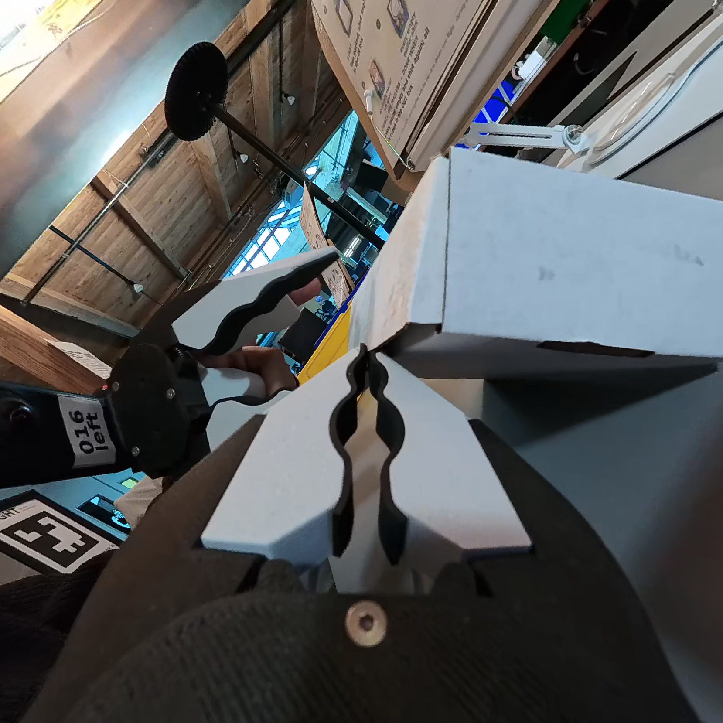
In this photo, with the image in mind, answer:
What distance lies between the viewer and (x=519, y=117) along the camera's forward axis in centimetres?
179.2

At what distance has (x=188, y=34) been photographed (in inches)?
90.01

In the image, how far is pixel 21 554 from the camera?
713mm

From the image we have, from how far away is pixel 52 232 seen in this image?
140.02 inches

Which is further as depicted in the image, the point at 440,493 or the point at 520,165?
the point at 520,165

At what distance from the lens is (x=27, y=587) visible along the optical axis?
0.976ft

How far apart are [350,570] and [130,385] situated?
0.646 ft

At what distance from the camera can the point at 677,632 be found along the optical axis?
86 millimetres

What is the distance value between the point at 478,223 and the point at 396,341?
45 millimetres

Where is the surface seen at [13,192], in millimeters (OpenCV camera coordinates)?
(-1897, -915, 2037)

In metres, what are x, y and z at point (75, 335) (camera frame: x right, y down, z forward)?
(-3.698, -0.304, 4.697)

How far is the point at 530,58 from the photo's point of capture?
6.143ft

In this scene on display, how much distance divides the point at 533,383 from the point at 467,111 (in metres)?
0.24

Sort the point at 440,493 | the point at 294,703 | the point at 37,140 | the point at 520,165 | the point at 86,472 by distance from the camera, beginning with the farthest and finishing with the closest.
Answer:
1. the point at 37,140
2. the point at 86,472
3. the point at 520,165
4. the point at 440,493
5. the point at 294,703

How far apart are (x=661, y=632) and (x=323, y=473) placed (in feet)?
0.33

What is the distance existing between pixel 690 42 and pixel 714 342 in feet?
1.25

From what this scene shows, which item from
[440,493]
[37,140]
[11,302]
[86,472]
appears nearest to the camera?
[440,493]

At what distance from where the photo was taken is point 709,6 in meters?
0.34

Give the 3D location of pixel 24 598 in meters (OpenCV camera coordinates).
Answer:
(-0.275, 0.196, 0.285)

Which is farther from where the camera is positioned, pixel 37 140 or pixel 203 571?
pixel 37 140

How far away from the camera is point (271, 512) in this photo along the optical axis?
0.225 feet

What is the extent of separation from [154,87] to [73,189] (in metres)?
0.78
